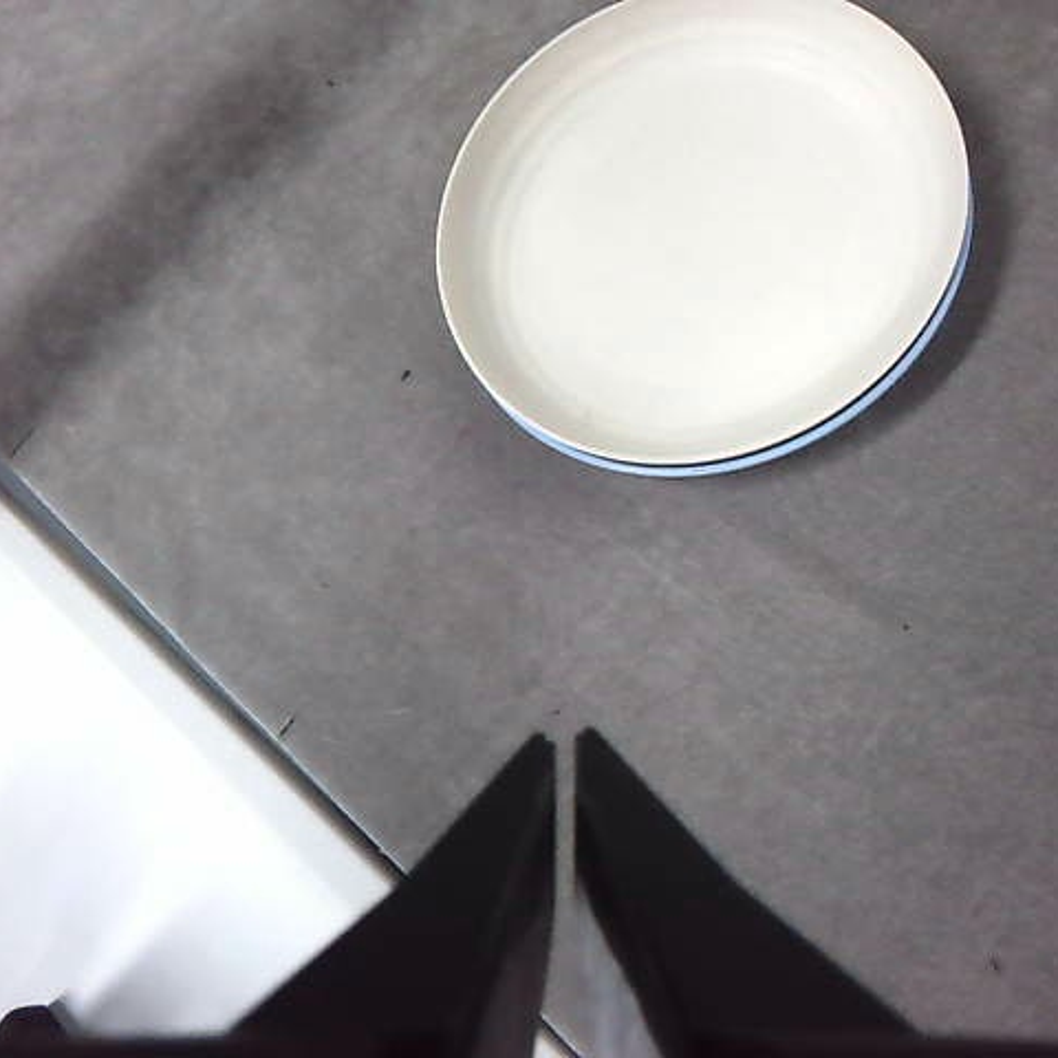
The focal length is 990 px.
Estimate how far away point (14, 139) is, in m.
0.57
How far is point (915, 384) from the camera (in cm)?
36.4
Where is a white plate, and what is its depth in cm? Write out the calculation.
Position in the image: (699, 223)
Edges: (437, 239), (970, 239)
Apparent size = 970 - 437 = 533 px
Physical size ~ 20.9 cm
Distance from the camera = focal length * physical size / apparent size = 990 * 20.9 / 533 = 38.8 cm
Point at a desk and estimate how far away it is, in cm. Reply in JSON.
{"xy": [873, 708], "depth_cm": 33.3}
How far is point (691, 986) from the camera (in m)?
0.07
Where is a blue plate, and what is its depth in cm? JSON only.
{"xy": [763, 455], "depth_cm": 35.1}
